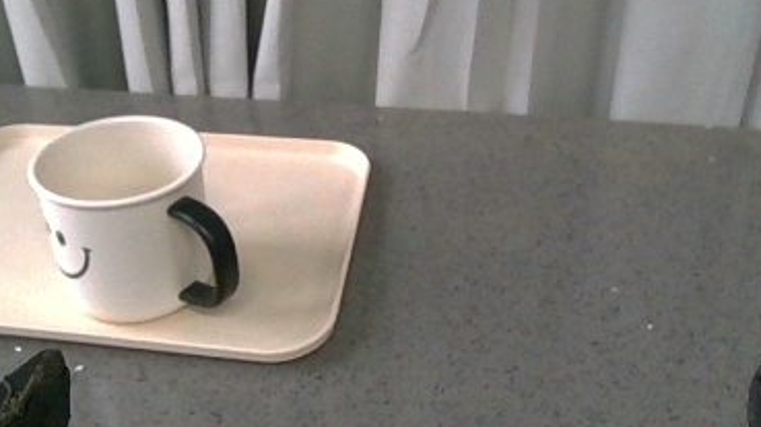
* **the mug @ [139, 240] offset from the jaw tips along pointing direction (mm):** 273
* **gripper lateral delta to the mug @ [139, 240] (mm; positive means left):** +113
